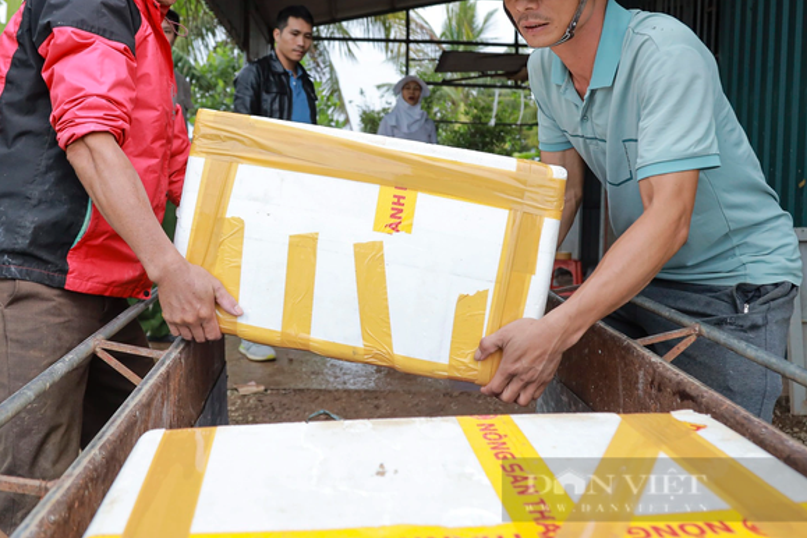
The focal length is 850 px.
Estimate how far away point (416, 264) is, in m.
1.298
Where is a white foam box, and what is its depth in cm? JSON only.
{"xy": [370, 241], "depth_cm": 130.1}
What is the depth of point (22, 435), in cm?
145.2
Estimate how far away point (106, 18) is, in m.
1.342
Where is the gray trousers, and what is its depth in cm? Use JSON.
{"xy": [20, 357], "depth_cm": 146.3}
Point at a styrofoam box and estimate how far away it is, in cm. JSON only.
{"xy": [350, 220], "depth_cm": 130.8}
